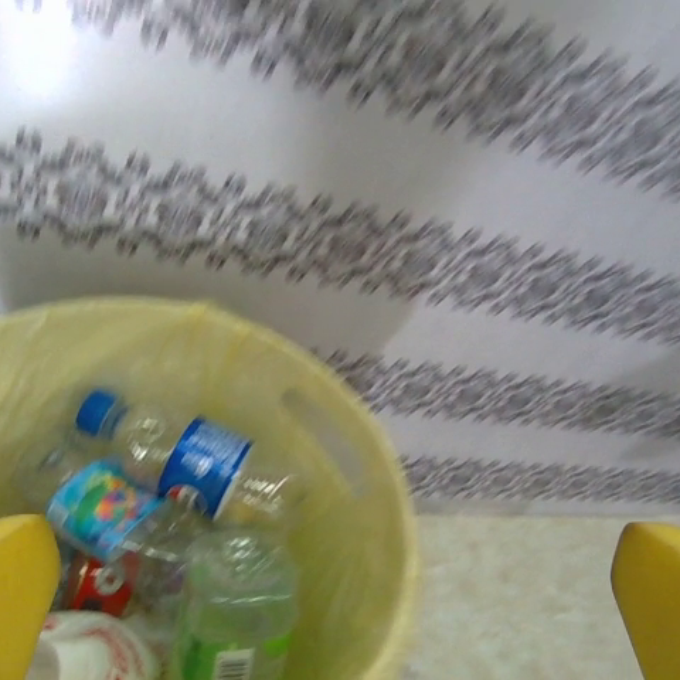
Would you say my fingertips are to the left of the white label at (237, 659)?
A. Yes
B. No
B
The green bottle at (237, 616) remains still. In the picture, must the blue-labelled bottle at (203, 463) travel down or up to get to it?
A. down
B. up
A
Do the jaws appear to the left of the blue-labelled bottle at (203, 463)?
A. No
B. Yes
A
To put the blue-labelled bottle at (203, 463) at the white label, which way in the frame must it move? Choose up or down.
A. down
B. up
A
